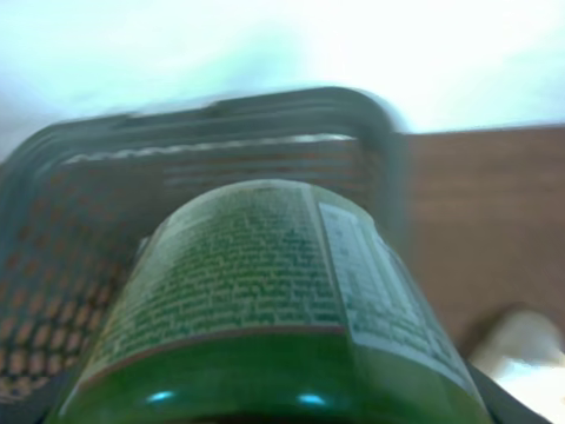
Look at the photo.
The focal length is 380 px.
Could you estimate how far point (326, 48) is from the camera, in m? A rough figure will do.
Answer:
Around 0.48 metres.
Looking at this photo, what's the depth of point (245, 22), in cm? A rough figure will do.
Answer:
Around 46 centimetres.
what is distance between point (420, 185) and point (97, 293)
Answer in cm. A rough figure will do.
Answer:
Around 48 centimetres.
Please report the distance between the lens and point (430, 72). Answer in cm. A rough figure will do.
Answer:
Around 49 centimetres.
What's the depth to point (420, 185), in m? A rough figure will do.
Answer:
Around 0.56 metres.
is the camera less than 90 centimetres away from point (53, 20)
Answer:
Yes.
